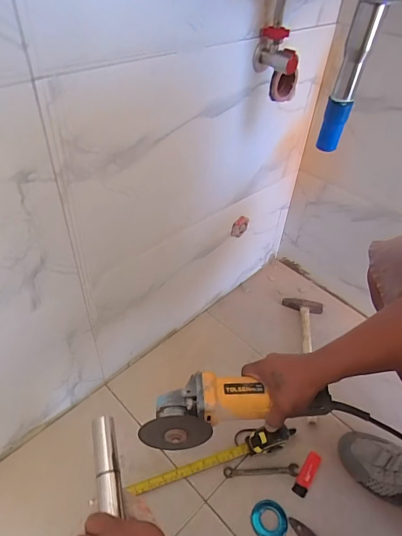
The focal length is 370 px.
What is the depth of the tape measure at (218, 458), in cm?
66.8
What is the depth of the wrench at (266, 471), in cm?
67.9
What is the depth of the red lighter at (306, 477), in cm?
67.5
